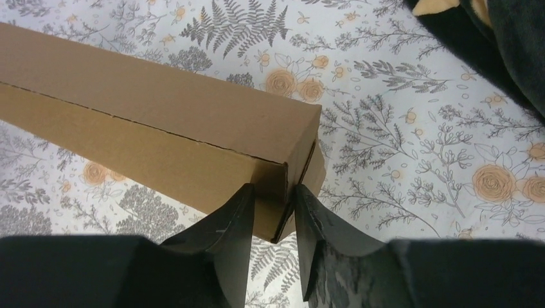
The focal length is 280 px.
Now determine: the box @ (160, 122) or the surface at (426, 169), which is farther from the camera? Probably the surface at (426, 169).
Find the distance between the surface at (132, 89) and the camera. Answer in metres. 0.165m.
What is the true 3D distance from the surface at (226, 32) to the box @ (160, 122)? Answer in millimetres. Looks like 284mm.
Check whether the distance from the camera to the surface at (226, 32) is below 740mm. Yes
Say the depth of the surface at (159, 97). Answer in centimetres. It's roughly 16.0cm from the lens.
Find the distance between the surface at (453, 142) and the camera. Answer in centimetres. Roughly 30.3cm from the viewpoint.
